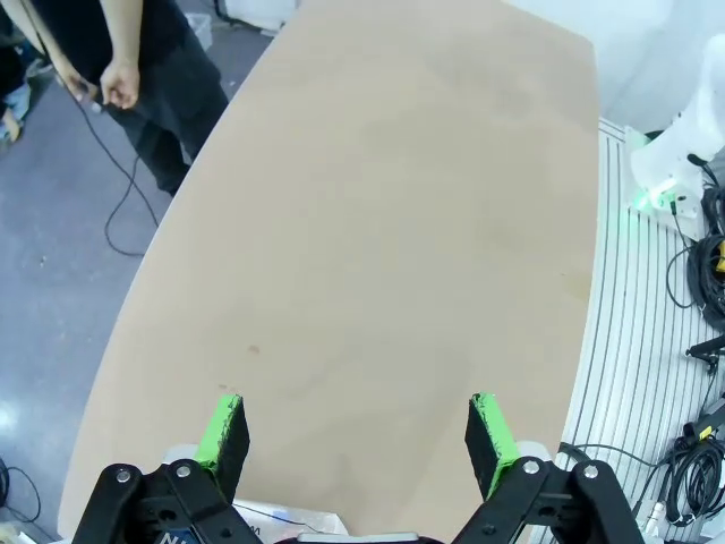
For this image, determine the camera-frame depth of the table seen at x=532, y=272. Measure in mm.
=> Maybe 527 millimeters.
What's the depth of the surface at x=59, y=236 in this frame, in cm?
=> The camera is 135.2 centimeters from the surface at x=59, y=236.
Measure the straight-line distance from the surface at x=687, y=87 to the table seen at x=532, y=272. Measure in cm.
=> Just about 140.6 centimeters.
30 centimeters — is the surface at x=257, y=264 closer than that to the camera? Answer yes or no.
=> No
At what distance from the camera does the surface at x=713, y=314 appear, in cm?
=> It's roughly 68.3 centimeters from the lens.
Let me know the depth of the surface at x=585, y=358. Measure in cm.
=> Its depth is about 64.7 centimeters.
